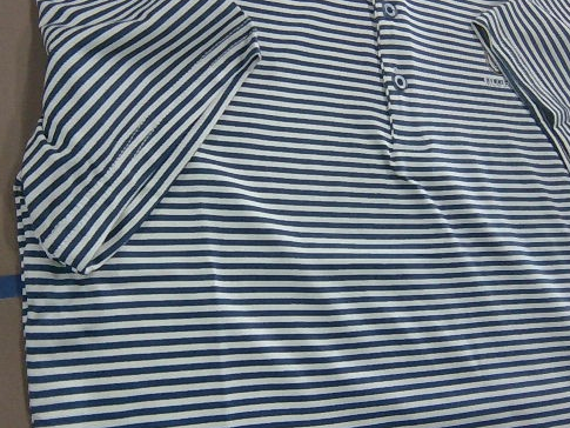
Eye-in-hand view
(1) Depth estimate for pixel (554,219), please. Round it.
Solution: 0.39 meters from the camera.
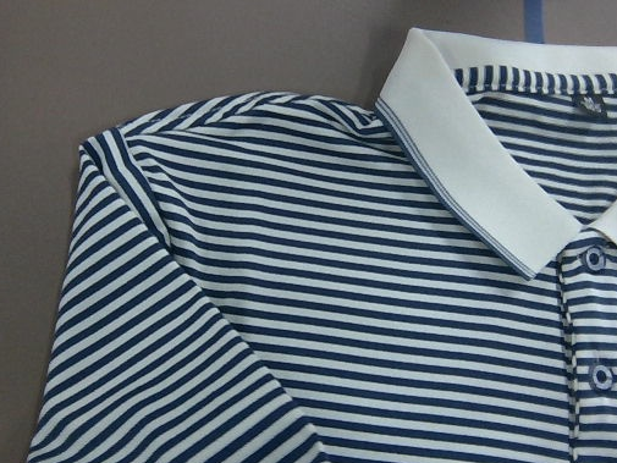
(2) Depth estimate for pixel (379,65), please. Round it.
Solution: 0.27 meters from the camera.
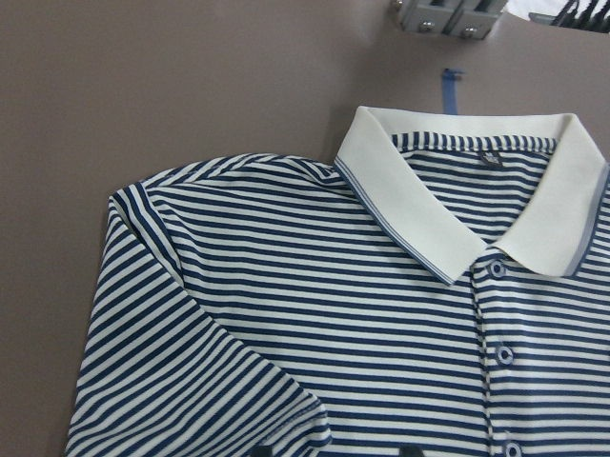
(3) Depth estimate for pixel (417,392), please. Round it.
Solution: 0.23 meters from the camera.
